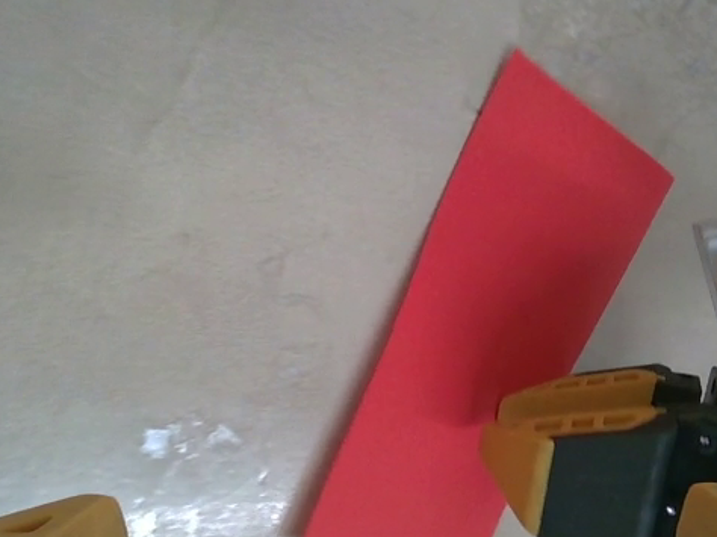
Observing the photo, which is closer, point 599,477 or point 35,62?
point 35,62

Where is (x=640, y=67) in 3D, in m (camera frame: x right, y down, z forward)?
(0.122, -0.087, 0.252)

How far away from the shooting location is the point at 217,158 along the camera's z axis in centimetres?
17.2

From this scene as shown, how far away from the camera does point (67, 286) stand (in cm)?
15.9

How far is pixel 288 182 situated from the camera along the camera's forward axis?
183mm

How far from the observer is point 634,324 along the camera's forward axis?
0.278m

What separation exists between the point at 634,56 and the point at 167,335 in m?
0.219

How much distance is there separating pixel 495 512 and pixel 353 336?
4.40 inches

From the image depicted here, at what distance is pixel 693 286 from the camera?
0.977ft

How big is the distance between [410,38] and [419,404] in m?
0.129

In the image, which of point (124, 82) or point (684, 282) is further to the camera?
point (684, 282)

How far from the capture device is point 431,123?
20.5 cm

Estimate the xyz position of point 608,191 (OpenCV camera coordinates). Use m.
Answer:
(0.110, -0.034, 0.254)

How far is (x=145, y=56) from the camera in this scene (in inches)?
6.29

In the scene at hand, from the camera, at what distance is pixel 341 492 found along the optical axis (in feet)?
0.677

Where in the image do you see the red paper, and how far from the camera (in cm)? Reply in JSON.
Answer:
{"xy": [519, 303], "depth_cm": 23.8}

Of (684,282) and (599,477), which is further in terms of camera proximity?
(684,282)
